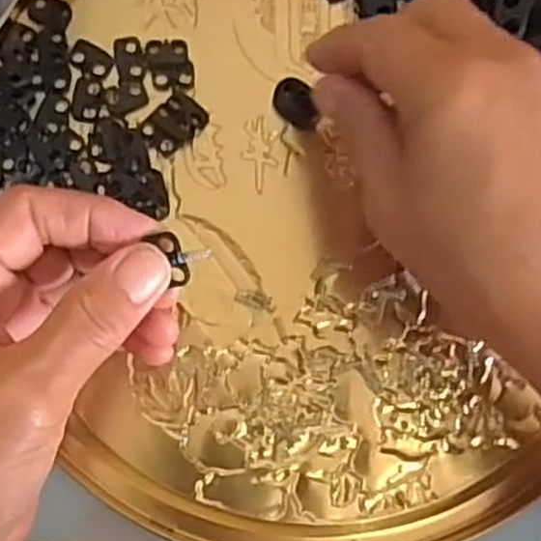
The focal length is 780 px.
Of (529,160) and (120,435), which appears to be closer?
(529,160)

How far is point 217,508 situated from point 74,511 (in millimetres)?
60

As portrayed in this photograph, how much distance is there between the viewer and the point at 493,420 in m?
0.333

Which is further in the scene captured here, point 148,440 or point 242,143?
point 242,143

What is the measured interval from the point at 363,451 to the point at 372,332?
0.166 feet

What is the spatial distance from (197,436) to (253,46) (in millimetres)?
170

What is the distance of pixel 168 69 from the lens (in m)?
0.348

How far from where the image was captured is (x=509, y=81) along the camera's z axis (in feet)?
0.850

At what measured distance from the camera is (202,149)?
0.344 meters

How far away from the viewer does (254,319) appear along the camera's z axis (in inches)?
13.03

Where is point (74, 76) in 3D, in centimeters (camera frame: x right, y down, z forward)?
(-8.4, -8.1, 34.1)

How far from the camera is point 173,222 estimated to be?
335mm

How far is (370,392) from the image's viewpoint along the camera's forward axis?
33.0cm

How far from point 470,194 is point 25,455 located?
157 millimetres

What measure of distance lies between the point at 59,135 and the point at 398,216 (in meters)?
0.151

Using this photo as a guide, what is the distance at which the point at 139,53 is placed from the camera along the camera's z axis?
1.137ft

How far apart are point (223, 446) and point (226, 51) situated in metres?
0.170

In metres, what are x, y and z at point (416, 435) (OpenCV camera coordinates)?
(0.062, 0.071, 0.329)

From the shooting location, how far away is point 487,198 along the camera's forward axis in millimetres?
252

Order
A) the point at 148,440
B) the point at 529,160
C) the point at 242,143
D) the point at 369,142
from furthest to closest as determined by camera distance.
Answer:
the point at 242,143, the point at 148,440, the point at 369,142, the point at 529,160

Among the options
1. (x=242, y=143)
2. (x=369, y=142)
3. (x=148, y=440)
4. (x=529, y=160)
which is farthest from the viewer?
(x=242, y=143)

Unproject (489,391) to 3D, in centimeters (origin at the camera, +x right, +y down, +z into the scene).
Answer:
(9.3, 5.3, 33.6)
